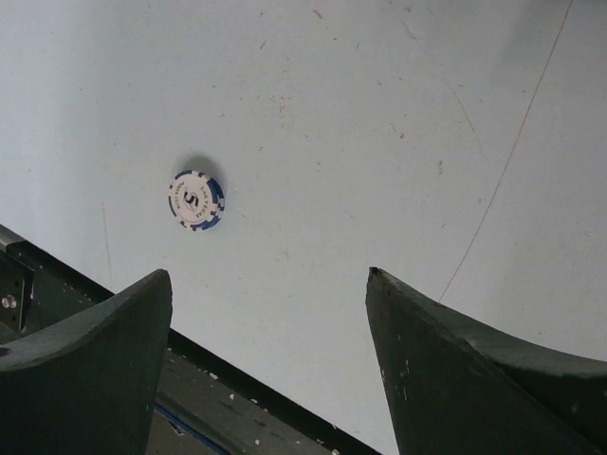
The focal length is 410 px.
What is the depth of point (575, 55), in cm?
18.4
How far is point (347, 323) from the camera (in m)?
0.259
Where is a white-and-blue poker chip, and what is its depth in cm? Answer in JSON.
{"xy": [194, 190], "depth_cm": 28.1}
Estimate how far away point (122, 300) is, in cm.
10.7
